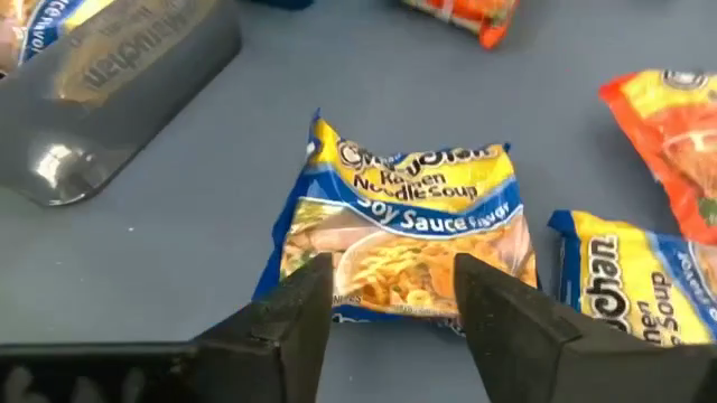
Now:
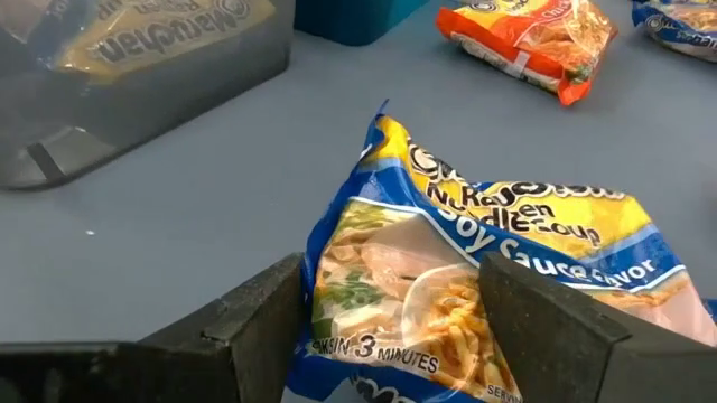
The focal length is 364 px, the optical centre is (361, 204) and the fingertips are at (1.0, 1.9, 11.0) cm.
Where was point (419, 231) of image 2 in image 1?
[347, 217]
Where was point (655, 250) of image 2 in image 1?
[511, 194]
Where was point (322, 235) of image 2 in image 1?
[283, 226]
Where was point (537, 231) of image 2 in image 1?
[431, 198]
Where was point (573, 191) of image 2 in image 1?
[460, 159]
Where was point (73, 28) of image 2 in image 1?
[56, 63]
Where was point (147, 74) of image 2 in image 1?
[128, 89]
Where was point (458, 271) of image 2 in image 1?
[375, 238]
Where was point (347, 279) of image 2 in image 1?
[302, 257]
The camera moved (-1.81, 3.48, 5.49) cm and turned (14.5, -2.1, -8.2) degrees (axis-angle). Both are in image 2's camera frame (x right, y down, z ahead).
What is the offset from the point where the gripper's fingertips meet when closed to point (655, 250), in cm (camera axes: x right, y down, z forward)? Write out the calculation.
Match in image 1: (511, 194)
Lens distortion: small
Corrected for the turn = (511, 194) rotated by (-14.5, 2.1, 8.2) degrees = (525, 312)
Parallax in x = 525 - 655 = -130 px
Pixels from centre = 525 - 361 = 164 px
Depth = (focal length × move right - pixels from centre × move ahead) / parallax = (364 × (-1.81) - 164 × 5.49) / (-130) = (-658.84 - 900.36) / (-130) = -1559.2 / (-130) = 12.0 cm
Right of the camera = (x - centre x) × depth / focal length = (655 - 361) × 12.0 / 364 = 9.7 cm
Down from the camera = (y - centre y) × depth / focal length = (250 - 204) × 12.0 / 364 = 1.5 cm
From the fingertips = (right, down, depth) - fingertips = (9.7, 1.5, 12.0) - (1.0, 1.9, 11.0) = (8.7, -0.4, 1.0) cm
Would closing now pinch that exact spot? no
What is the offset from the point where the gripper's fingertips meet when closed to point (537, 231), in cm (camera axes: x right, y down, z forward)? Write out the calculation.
Match in image 1: (431, 198)
Lens distortion: small
Corrected for the turn = (431, 198) rotated by (-14.5, 2.1, 8.2) degrees = (441, 303)
Parallax in x = 441 - 537 = -96 px
Pixels from centre = 441 - 361 = 80 px
Depth = (focal length × move right - pixels from centre × move ahead) / parallax = (364 × (-1.81) - 80 × 5.49) / (-96) = (-658.84 - 439.2) / (-96) = -1098.04 / (-96) = 11.4 cm
Right of the camera = (x - centre x) × depth / focal length = (537 - 361) × 11.4 / 364 = 5.5 cm
Down from the camera = (y - centre y) × depth / focal length = (231 - 204) × 11.4 / 364 = 0.8 cm
From the fingertips = (right, down, depth) - fingertips = (5.5, 0.8, 11.4) - (1.0, 1.9, 11.0) = (4.5, -1.1, 0.4) cm
Would closing now pinch that exact spot? maybe
